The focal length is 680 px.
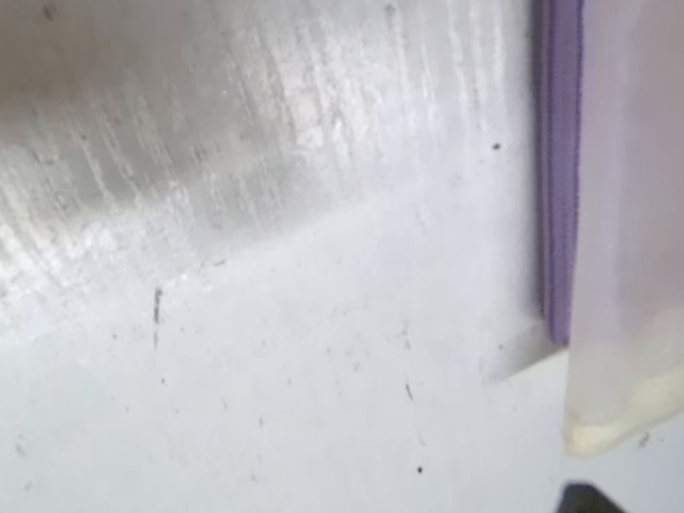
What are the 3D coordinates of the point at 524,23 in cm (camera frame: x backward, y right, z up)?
(-13.1, 3.4, 4.2)

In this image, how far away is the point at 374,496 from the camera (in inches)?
7.22

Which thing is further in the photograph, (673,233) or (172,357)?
(673,233)

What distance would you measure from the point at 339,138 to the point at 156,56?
0.039m

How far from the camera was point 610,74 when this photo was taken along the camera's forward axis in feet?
0.480

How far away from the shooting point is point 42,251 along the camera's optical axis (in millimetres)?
114

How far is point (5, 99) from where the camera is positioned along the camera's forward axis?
0.320 feet

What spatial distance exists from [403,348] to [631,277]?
61 millimetres

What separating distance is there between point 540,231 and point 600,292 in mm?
29

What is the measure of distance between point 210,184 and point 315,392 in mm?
56

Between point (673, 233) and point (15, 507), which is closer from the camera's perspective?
point (15, 507)

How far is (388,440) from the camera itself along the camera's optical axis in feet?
0.575

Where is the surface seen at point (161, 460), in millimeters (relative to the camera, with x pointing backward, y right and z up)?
(-149, -40, -40)

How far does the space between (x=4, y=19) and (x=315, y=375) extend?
0.096 meters

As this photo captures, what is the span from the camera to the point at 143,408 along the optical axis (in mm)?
140

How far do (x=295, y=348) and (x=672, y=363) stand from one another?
4.43 inches

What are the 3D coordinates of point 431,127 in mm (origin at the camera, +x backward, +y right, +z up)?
(-135, 16, 24)

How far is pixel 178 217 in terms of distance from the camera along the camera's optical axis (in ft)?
0.399

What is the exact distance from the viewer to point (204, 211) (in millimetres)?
123

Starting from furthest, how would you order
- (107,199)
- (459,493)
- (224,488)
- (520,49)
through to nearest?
(459,493)
(224,488)
(520,49)
(107,199)

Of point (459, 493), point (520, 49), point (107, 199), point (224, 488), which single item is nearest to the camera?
point (107, 199)

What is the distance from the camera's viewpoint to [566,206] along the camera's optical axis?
16.0cm
